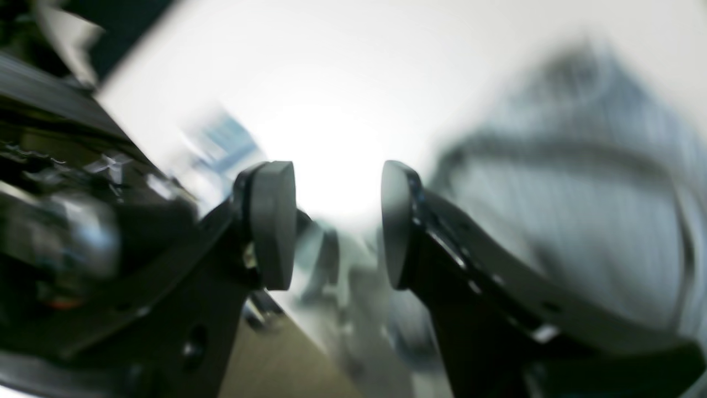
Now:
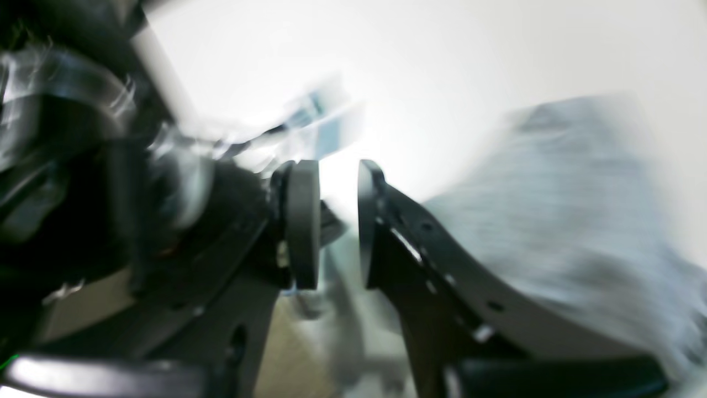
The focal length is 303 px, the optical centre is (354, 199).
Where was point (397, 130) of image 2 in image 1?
[351, 122]
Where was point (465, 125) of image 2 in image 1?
[416, 95]
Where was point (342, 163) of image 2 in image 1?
[308, 172]
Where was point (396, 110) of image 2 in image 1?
[345, 102]
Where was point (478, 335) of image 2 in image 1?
on the gripper
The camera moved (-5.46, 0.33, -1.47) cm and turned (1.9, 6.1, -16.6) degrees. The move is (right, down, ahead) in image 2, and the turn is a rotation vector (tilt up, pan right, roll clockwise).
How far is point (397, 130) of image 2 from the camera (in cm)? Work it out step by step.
Match in image 1: (351, 122)
Lens distortion: small
Without the rotation = (351, 122) rotated by (-1.9, -6.1, 16.6) degrees = (340, 130)
Disparity in x = 340 - 397 = -57 px
Pixels from centre = 340 - 354 = -14 px
Depth = (focal length * move right - pixels from centre * move ahead) / disparity = (303 * (-5.46) - (-14) * (-1.47)) / (-57) = (-1654.38 - 20.58) / (-57) = -1674.96 / (-57) = 29.4 cm
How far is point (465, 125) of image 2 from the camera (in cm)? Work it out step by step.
Match in image 1: (416, 95)
Lens distortion: small
Without the rotation = (416, 95) rotated by (-1.9, -6.1, 16.6) degrees = (408, 125)
Disparity in x = 408 - 465 = -57 px
Pixels from centre = 408 - 354 = 54 px
Depth = (focal length * move right - pixels from centre * move ahead) / disparity = (303 * (-5.46) - 54 * (-1.47)) / (-57) = (-1654.38 - (-79.38)) / (-57) = -1575 / (-57) = 27.6 cm
